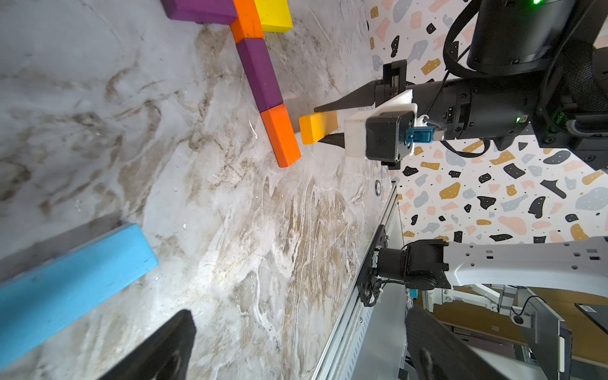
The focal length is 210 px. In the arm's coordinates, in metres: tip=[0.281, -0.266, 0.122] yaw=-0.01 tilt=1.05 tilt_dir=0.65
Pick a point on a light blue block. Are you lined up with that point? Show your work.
Light blue block: at (72, 282)
Where the gripper would land if lowered vertically: (181, 278)
Error right in the picture ~ -0.059 m
Error up in the picture ~ 0.012 m
Picture right, in the arm's axes = (cos(yaw), sin(yaw)) = (cos(-0.01), sin(-0.01)) = (1.000, -0.010)
Picture up, in the arm's axes = (-sin(yaw), cos(yaw)) = (0.010, 1.000)
Move = error right * picture right + error up * picture up = -0.059 * (1.000, -0.010) + 0.012 * (0.010, 1.000) = (-0.059, 0.013) m
Target = tip + move = (0.281, -0.266) + (-0.059, 0.013) = (0.222, -0.253) m
Distance to move = sqrt((-0.059)**2 + 0.013**2) = 0.060 m
Lined up (within 0.02 m)? 0.060 >= 0.02, so no
